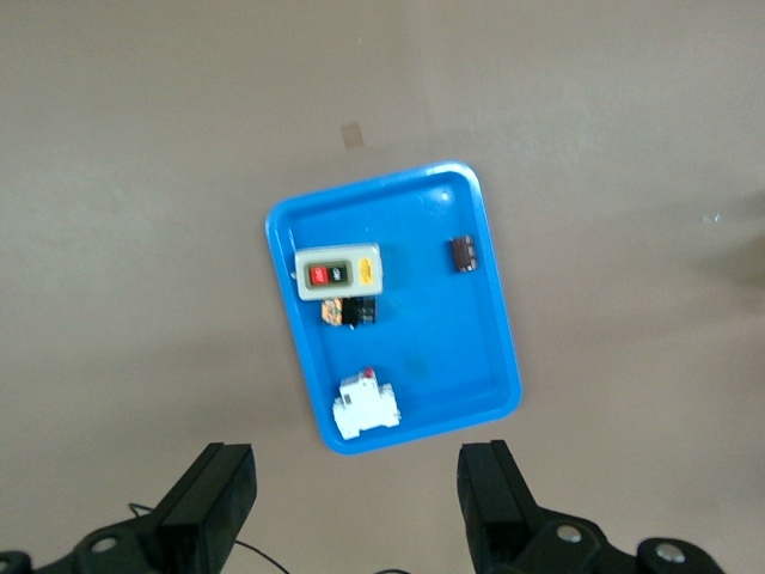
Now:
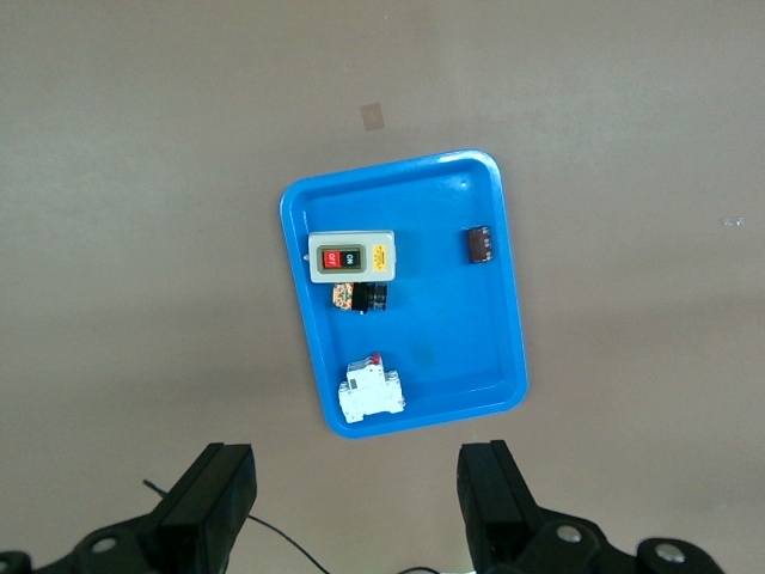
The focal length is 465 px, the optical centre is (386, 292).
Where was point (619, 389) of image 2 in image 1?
[614, 389]
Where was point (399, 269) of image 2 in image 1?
[387, 282]
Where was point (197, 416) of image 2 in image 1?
[194, 441]
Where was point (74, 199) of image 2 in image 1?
[64, 231]
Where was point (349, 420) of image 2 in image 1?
[345, 436]
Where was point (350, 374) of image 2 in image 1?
[344, 389]
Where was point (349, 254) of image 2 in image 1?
[336, 269]
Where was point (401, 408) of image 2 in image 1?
[397, 421]
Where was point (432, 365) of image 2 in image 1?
[425, 376]
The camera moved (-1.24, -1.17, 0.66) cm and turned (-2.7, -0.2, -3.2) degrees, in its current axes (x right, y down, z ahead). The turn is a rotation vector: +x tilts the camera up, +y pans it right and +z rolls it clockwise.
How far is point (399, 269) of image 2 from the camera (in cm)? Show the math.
In image 1: (387, 282)
Lens distortion: small
With the camera's turn undone = (387, 282) rotated by (2.7, 0.2, 3.2) degrees = (390, 260)
Parallax in x = 390 - 399 = -9 px, too small to triangulate
Depth by eye: about 58.8 cm
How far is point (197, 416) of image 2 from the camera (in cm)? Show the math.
In image 1: (194, 441)
Lens distortion: small
With the camera's turn undone = (194, 441) rotated by (2.7, 0.2, 3.2) degrees = (191, 406)
Parallax in y = 406 - 416 = -10 px
Pixels from centre = 406 - 292 = 114 px
Depth = (focal length * move down - pixels from centre * move ahead) / parallax = (465 * (-1.17) - 114 * 0.66) / (-10) = (-544.05 - 75.24) / (-10) = -619.29 / (-10) = 61.9 cm
